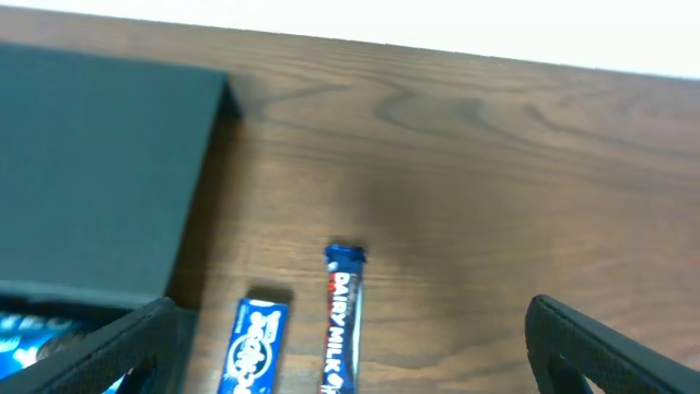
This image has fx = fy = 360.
- To slide the blue packet at pixel (252, 361) away from the dark lid, which way do I push it, right or left, from the camera's view?
- right
- Moving sideways at a steady speed, the dark lid would exit the picture quickest by heading which way, right or left?
- left
